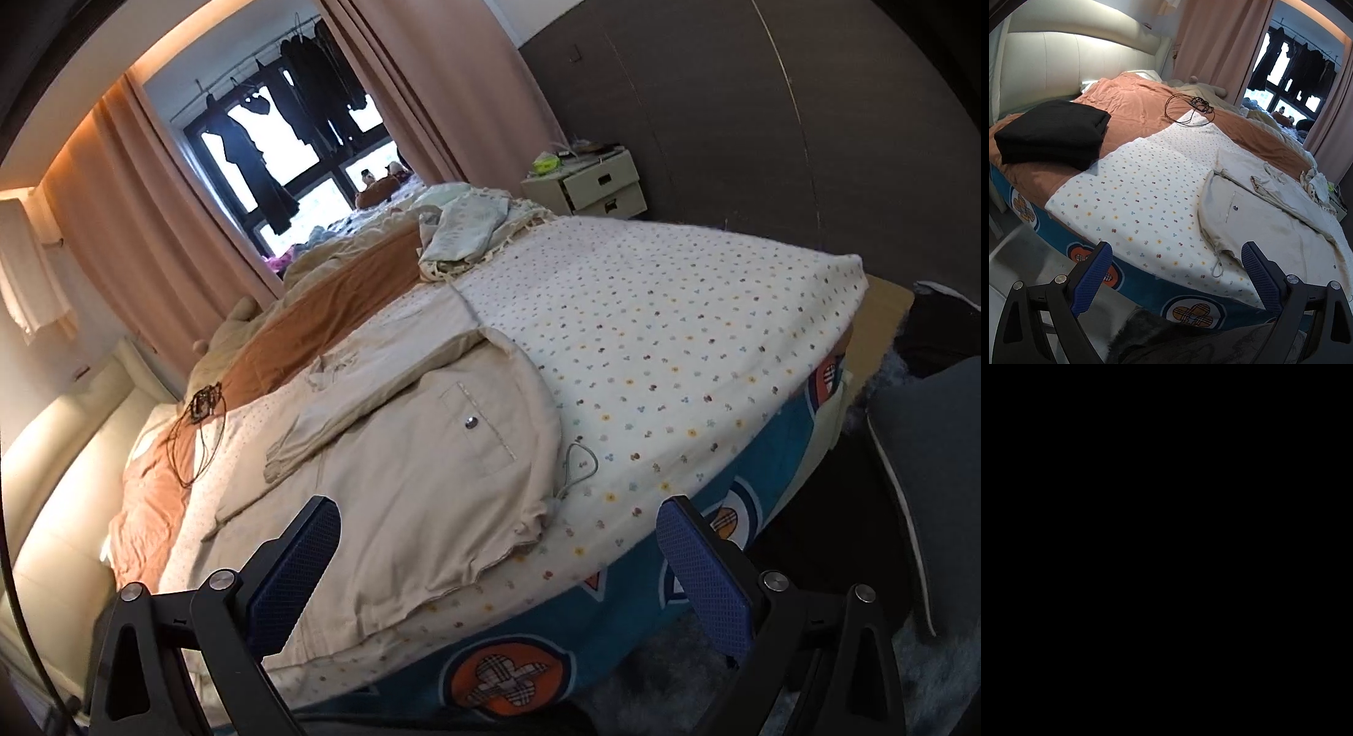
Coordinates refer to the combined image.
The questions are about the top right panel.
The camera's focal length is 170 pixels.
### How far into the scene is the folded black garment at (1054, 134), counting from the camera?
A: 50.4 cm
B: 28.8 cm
B

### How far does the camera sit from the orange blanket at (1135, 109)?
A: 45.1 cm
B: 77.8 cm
B

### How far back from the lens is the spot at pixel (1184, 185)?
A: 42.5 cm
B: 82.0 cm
A

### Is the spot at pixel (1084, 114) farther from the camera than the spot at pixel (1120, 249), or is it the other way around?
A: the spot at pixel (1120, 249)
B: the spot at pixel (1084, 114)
B

